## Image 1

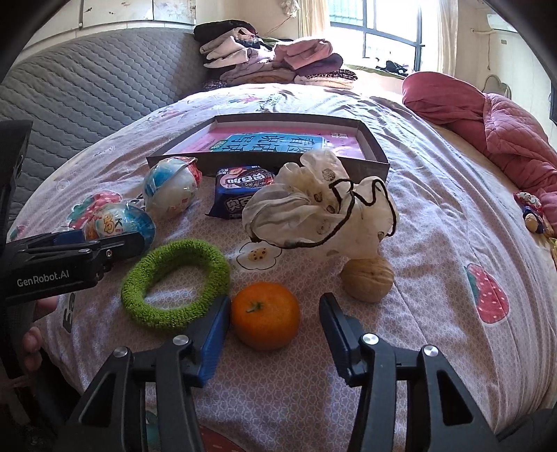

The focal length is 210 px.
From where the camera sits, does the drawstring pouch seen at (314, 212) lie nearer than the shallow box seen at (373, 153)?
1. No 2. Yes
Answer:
2
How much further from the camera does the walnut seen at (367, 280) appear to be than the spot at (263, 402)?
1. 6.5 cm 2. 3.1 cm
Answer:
2
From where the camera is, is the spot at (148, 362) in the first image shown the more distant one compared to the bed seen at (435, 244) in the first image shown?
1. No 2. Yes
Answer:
1
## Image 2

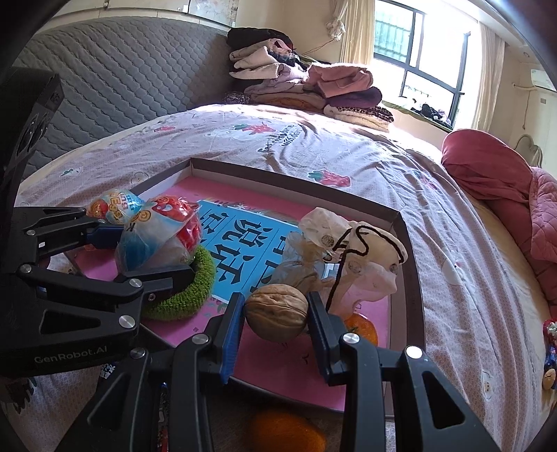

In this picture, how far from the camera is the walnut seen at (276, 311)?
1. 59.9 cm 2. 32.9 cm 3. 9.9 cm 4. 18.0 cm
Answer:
3
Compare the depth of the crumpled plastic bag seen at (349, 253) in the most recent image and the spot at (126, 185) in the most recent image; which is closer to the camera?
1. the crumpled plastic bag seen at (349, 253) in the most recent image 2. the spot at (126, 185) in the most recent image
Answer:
1
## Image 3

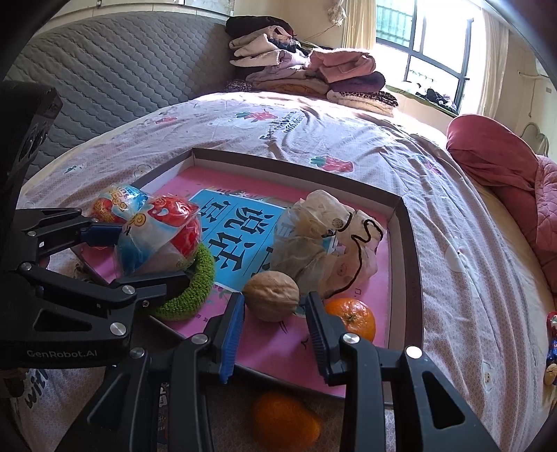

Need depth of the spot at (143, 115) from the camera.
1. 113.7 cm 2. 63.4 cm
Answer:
2
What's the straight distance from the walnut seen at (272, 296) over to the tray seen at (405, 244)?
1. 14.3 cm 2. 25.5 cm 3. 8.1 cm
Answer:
1
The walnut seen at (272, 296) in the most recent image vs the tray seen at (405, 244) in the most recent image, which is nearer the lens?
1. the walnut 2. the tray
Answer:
1
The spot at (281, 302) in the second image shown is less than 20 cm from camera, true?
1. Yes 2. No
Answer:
1
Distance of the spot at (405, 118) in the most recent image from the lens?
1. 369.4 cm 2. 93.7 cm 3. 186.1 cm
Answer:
2
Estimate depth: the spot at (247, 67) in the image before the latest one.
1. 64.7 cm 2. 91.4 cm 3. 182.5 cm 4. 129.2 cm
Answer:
2
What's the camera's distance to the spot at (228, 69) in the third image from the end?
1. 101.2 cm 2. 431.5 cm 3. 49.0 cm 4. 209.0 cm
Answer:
1
